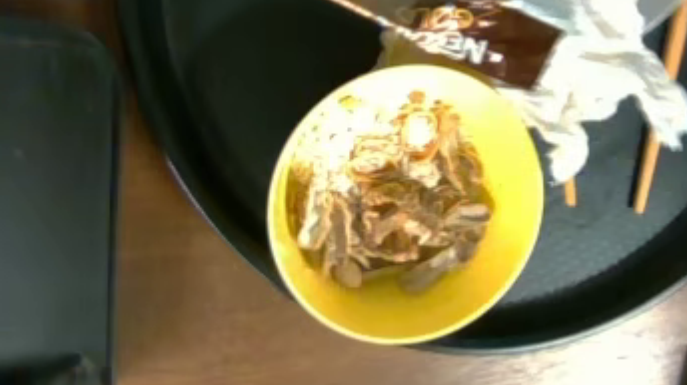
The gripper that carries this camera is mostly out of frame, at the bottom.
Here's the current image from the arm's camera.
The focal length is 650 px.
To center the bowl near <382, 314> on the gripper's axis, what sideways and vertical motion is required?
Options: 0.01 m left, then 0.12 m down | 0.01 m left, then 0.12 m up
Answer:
0.01 m left, then 0.12 m down
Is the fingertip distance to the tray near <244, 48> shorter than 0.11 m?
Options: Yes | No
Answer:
No
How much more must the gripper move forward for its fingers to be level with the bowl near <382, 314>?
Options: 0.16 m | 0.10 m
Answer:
0.16 m
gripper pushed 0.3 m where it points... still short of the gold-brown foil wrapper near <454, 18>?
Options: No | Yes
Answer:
No
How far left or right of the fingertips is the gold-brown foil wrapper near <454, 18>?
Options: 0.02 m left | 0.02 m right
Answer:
0.02 m right
